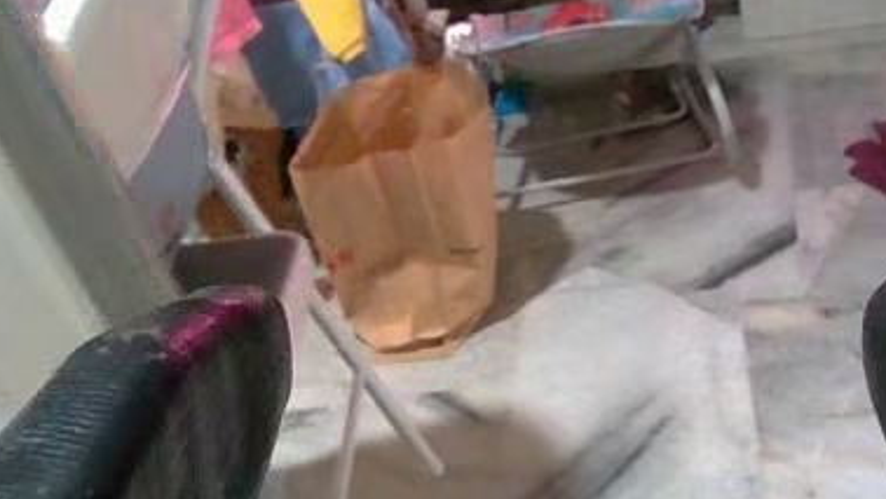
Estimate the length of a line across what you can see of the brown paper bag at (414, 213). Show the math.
True span: about 40.5 cm
Opposite edges: (369, 77), (456, 339)
Span in the image = sqrt((456 - 369)^2 + (339 - 77)^2) = 276 px
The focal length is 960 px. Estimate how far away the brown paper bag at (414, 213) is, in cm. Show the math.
Distance = focal length * true span / span in the image = 960 * 40.5 / 276 = 140.9 cm
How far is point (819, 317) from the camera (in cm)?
132.0
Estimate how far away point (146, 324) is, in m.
0.081
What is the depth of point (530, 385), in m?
1.312
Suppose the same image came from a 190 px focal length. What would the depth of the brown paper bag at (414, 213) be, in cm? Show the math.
Distance = focal length * true span / span in the image = 190 * 40.5 / 276 = 27.9 cm
